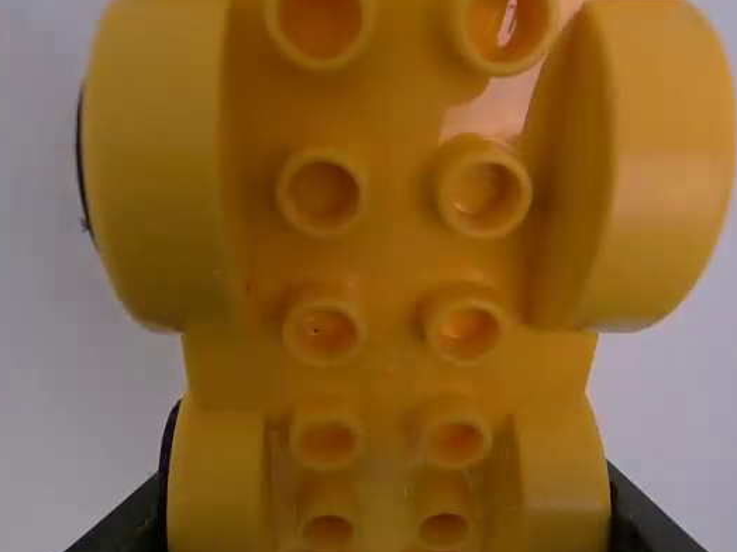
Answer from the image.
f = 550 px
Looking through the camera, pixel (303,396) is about 69mm away.
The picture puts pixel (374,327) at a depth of 65mm.
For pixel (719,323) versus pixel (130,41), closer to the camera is pixel (130,41).
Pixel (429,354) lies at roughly 67mm from the camera.
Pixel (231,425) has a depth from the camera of 69mm.
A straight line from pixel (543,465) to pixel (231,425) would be 40mm long.
